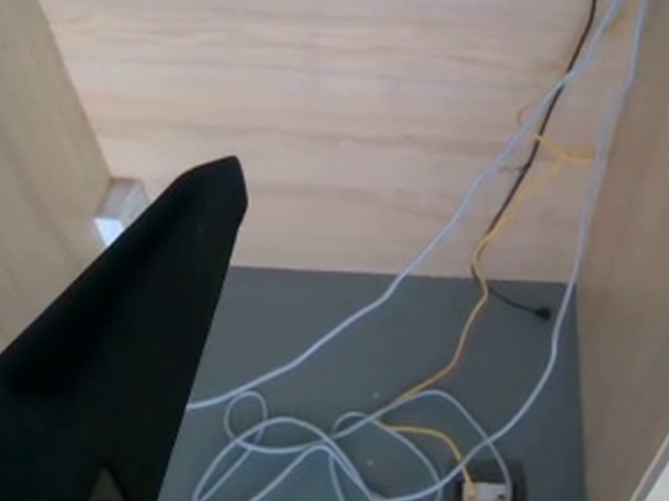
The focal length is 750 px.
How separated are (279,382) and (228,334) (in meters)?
0.133

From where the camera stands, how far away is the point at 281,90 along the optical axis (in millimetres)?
1119

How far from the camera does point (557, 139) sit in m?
1.075

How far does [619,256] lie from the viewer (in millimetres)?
979

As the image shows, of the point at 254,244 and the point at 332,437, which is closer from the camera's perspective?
the point at 332,437

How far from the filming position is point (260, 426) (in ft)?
4.160

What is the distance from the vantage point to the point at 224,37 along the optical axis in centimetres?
106.7

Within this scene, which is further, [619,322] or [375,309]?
[375,309]

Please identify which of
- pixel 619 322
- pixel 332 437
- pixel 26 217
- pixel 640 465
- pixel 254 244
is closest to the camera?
pixel 640 465

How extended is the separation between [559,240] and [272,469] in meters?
0.571

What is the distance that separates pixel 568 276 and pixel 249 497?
2.037ft

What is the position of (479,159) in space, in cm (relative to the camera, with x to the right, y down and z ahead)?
(21.8, -13.4, 114.2)

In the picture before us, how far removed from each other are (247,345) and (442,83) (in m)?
0.567

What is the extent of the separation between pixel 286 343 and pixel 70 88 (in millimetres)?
509

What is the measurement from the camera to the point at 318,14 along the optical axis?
3.296ft

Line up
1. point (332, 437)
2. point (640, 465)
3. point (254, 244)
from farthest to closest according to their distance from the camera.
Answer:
point (254, 244), point (332, 437), point (640, 465)

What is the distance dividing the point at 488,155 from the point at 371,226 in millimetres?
265

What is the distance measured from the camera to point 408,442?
1.217 m

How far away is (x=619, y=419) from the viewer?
0.935 meters

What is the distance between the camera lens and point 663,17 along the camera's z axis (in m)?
0.801

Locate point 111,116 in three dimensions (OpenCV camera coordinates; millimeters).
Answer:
(-316, -198, 1219)

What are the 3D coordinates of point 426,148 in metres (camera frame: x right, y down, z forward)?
(0.139, -0.151, 1.148)

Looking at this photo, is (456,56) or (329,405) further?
(329,405)
